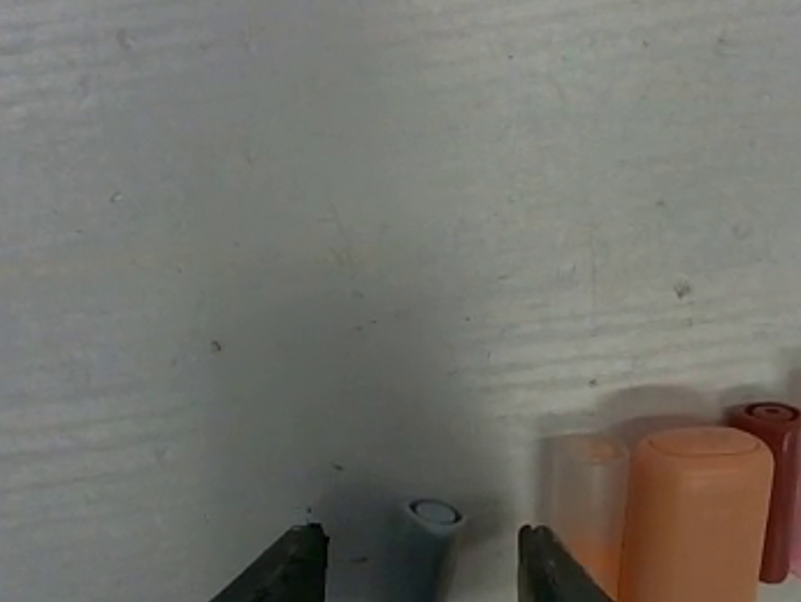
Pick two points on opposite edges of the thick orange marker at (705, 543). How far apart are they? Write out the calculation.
Physical size ≈ 2.4 cm
Edges: (625, 534), (763, 551)
Apparent size = √((763 − 625)² + (551 − 534)²) = 139 px
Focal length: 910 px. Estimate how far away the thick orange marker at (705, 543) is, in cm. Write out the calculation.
Distance from the camera = focal length × physical size ÷ apparent size = 910 × 2.4 ÷ 139 = 15.7 cm
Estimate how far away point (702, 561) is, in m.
0.15
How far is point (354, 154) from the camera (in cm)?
13.4
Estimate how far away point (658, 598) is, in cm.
15.1
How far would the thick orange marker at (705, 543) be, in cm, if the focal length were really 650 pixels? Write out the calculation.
Distance from the camera = focal length × physical size ÷ apparent size = 650 × 2.4 ÷ 139 = 11.2 cm
